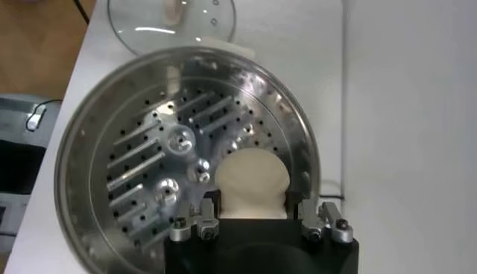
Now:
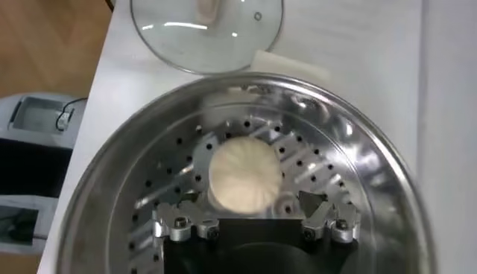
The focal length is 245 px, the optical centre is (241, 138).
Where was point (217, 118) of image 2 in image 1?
[176, 87]
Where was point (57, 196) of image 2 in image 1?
[28, 193]
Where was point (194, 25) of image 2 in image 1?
[162, 30]
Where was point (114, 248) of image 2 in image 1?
[95, 178]
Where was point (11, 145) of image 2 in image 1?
out of view
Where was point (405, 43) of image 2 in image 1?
[331, 46]
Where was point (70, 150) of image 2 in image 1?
[41, 146]
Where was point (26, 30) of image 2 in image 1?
out of view
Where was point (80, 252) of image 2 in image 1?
[73, 167]
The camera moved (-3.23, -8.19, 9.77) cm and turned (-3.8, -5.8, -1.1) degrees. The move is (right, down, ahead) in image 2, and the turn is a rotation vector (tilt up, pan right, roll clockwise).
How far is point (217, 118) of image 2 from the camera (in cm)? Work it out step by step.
Same point in image 1: (176, 87)
Lens distortion: small
Without the rotation = (176, 87) rotated by (3.8, 5.8, 1.1) degrees = (202, 70)
Shift in y = 70 - 118 = -48 px
Pixels from centre = 70 - 138 = -68 px
Depth = (focal length * move down - pixels from centre * move ahead) / shift = (245 * (-8.19) - (-68) * 9.77) / (-48) = (-2006.55 - (-664.36)) / (-48) = -1342.19 / (-48) = 28.0 cm
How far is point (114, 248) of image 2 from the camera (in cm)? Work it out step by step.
Same point in image 1: (95, 178)
Lens distortion: small
Without the rotation = (95, 178) rotated by (3.8, 5.8, 1.1) degrees = (127, 157)
Shift in y = 157 - 248 = -91 px
Pixels from centre = 157 - 138 = 19 px
Depth = (focal length * move down - pixels from centre * move ahead) / shift = (245 * (-8.19) - 19 * 9.77) / (-91) = (-2006.55 - 185.63) / (-91) = -2192.18 / (-91) = 24.1 cm
